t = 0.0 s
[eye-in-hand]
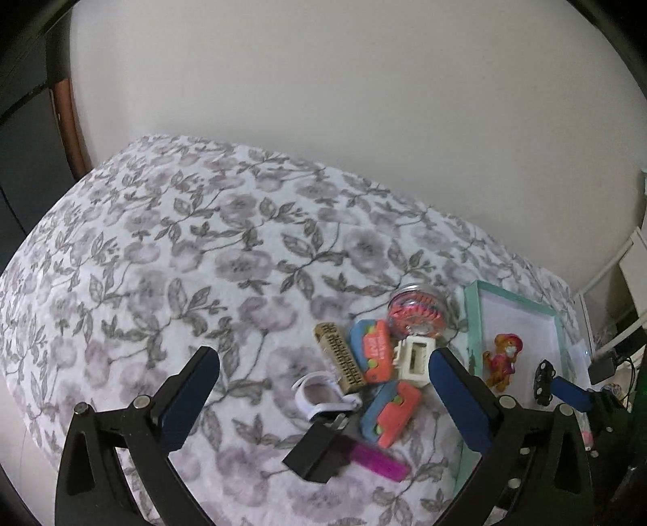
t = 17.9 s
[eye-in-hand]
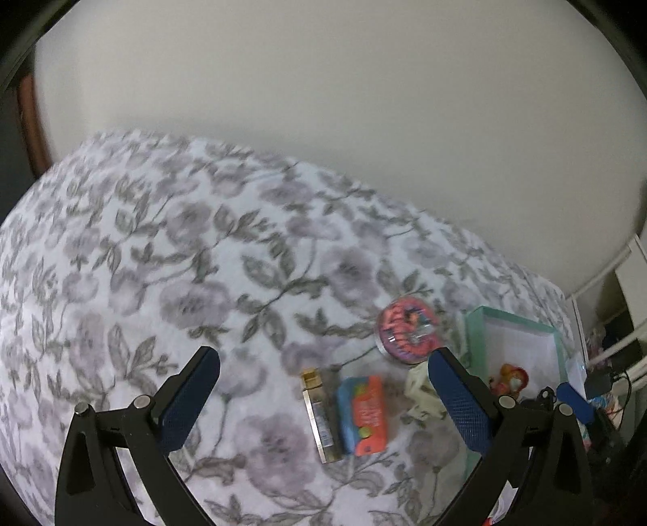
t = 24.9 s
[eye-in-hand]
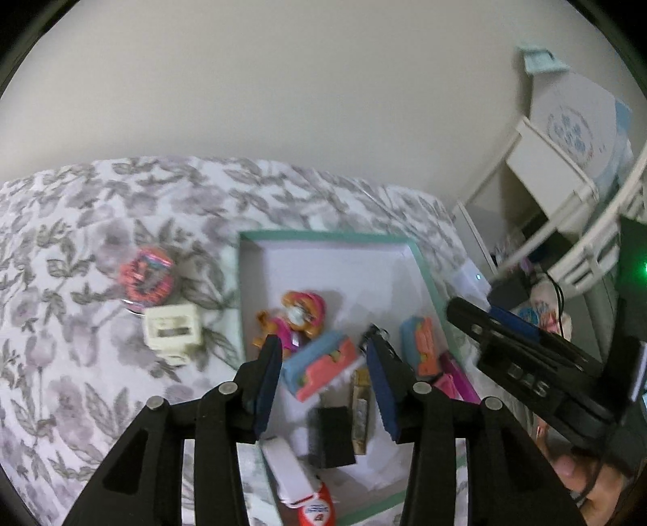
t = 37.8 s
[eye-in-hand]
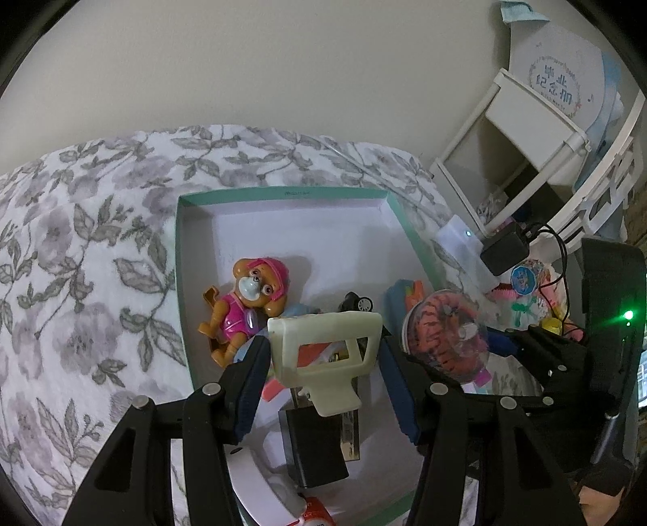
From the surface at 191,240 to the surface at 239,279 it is 0.072 m.
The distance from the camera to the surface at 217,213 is 0.214 m.
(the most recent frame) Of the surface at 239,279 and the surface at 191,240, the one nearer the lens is the surface at 239,279.
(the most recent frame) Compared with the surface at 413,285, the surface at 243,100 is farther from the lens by 0.051 m.
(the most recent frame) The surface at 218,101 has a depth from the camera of 0.268 m.
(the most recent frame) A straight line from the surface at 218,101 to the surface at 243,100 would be 0.036 m long.
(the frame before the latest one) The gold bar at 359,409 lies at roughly 0.197 m from the camera.
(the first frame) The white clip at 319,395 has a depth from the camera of 0.231 m.
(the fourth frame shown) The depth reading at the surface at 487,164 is 0.513 m.
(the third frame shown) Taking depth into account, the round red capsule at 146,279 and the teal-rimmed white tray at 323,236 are 0.200 m apart.
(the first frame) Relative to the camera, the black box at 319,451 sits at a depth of 0.162 m.
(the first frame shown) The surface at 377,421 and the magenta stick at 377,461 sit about 0.046 m from each other.
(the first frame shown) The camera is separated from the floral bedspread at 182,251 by 0.304 m.
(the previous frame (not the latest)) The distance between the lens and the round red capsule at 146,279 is 0.196 m.
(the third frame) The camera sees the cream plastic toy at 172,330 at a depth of 0.181 m.
